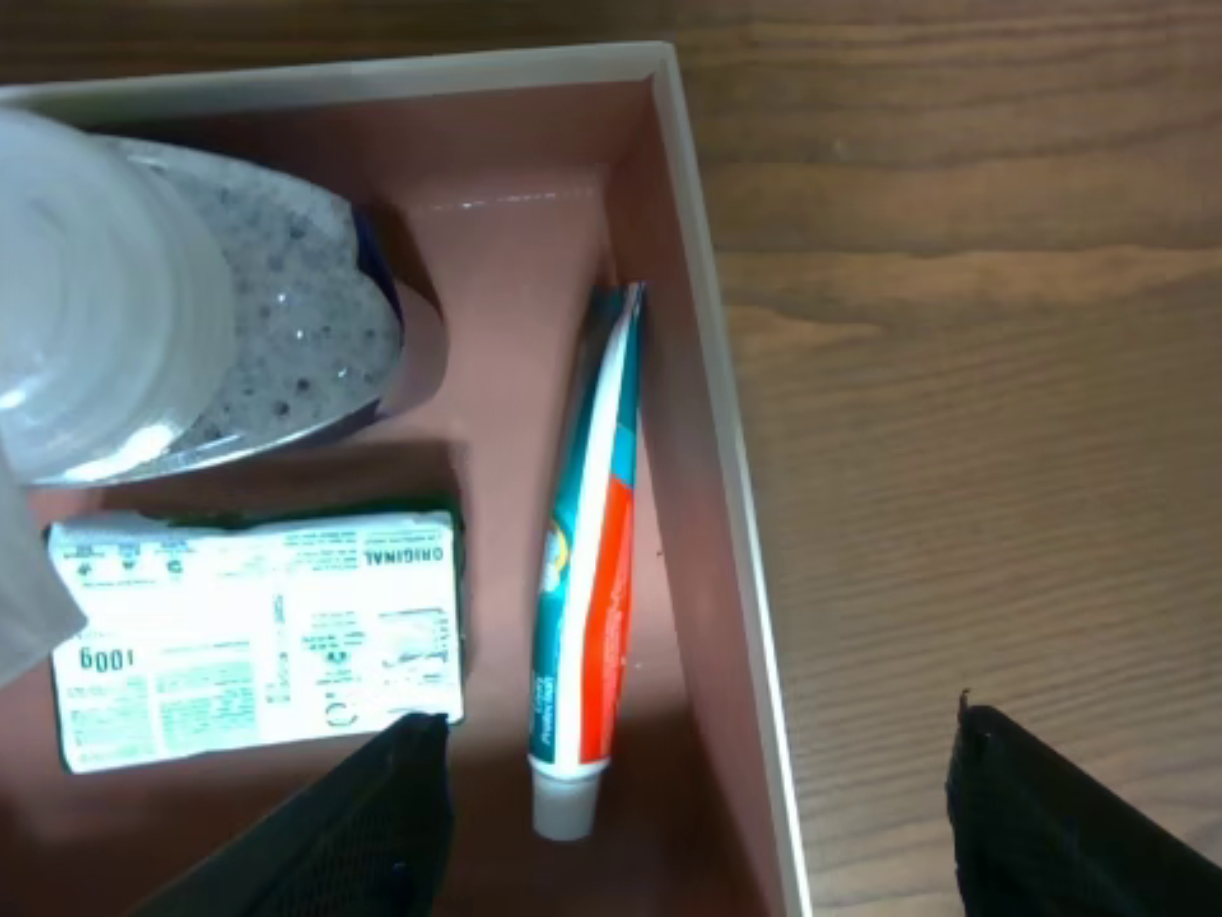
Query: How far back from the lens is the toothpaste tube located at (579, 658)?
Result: 0.206 m
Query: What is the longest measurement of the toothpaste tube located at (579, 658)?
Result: 0.144 m
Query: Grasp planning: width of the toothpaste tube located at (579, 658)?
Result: 0.021 m
